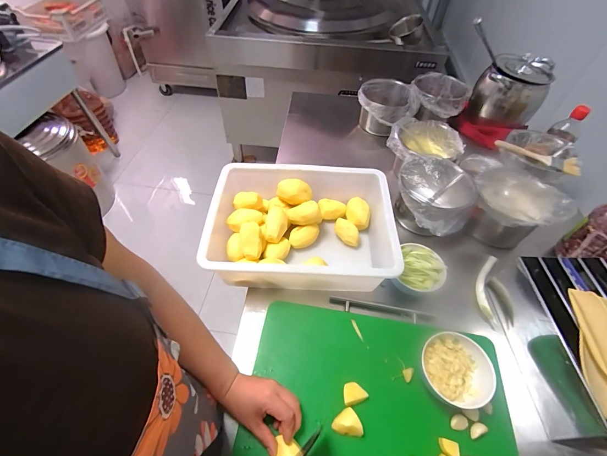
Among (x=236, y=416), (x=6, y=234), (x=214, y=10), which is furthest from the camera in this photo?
(x=214, y=10)

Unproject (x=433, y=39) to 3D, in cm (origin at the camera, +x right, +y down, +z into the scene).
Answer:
(64.5, -93.4, 151.9)

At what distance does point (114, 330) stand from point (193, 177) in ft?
7.699

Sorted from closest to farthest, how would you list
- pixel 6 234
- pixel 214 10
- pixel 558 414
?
pixel 6 234
pixel 558 414
pixel 214 10

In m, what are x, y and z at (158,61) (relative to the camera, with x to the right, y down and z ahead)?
(-1.121, -1.283, 2.370)

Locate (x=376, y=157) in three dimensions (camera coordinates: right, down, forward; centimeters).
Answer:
(24.3, -23.4, 102.2)

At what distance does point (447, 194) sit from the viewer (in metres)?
0.694

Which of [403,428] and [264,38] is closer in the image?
[403,428]

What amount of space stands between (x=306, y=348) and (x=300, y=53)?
4.576 ft

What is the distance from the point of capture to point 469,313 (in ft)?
1.982

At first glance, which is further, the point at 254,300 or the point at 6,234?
the point at 254,300

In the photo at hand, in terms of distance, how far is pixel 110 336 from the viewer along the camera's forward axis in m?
0.219

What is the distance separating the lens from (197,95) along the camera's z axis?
2.398 metres

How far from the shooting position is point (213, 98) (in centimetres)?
237.7

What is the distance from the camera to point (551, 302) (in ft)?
1.657

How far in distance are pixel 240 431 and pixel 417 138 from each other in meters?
0.738

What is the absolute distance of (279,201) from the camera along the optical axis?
0.689 m

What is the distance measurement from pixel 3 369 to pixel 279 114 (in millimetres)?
1639

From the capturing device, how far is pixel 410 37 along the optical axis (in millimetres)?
1471

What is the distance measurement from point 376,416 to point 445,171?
50.7 cm

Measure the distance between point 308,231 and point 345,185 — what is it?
141 millimetres

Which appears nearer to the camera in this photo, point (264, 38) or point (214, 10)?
point (264, 38)

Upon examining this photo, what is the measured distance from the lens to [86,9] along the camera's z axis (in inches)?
82.97
